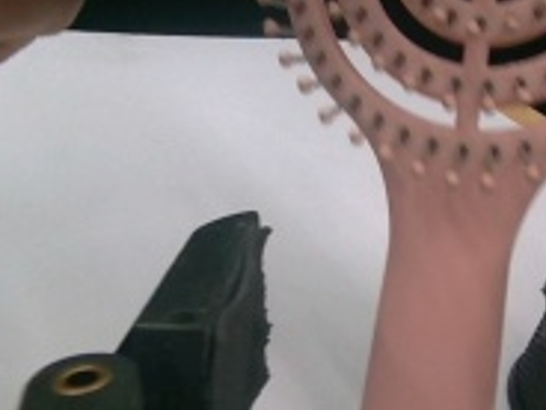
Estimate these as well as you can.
Q1. Find the depth of the smooth matt pink plastic hairbrush at (452,310). Measure in inches.
A1. 4.0 inches

Q2. The point at (482,405) is how far from the camera? Measure in inches.
A2. 4.1 inches

Q3. Is the point at (102,316) less than 6 inches from the camera? Yes or no?
A3. no

Q4. What's the camera depth reading for the point at (45,292)? Measure in inches.
A4. 9.6 inches

